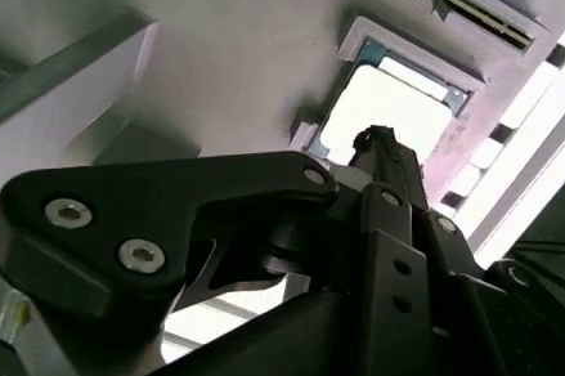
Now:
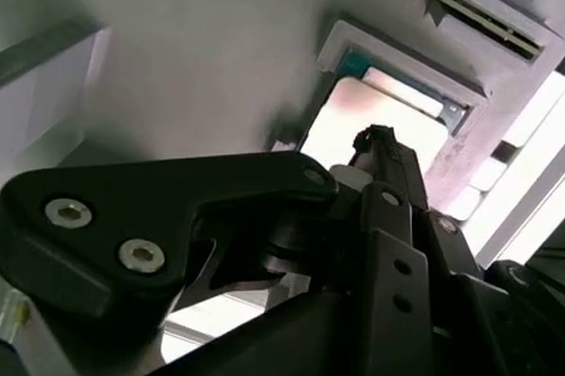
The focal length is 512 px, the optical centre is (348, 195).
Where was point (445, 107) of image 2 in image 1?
[450, 92]
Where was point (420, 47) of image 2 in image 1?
[427, 39]
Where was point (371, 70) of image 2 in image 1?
[385, 59]
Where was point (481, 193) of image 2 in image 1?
[481, 171]
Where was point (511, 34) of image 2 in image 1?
[506, 27]
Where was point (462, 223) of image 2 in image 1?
[463, 202]
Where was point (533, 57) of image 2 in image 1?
[525, 47]
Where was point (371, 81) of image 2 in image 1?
[386, 69]
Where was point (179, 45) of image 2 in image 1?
[217, 38]
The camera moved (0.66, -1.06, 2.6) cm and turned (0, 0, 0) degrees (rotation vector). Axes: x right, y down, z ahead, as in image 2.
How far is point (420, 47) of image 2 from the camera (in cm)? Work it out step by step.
Same point in image 1: (427, 39)
Lens distortion: small
Without the rotation = (427, 39) rotated by (0, 0, 0) degrees = (427, 39)
Shift in y = 39 - 47 = -8 px, too small to triangulate
Estimated depth ≈ 17.4 cm
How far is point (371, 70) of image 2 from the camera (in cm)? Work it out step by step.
Same point in image 1: (385, 59)
Lens distortion: small
Without the rotation = (385, 59) rotated by (0, 0, 0) degrees = (385, 59)
Shift in x = 385 - 371 = 14 px
Pixels from centre = 385 - 348 = 37 px
Depth = (focal length × move right - pixels from centre × move ahead) / shift = (512 × 0.66 - 37 × 2.6) / 14 = (337.92 - 96.2) / 14 = 241.72 / 14 = 17.3 cm
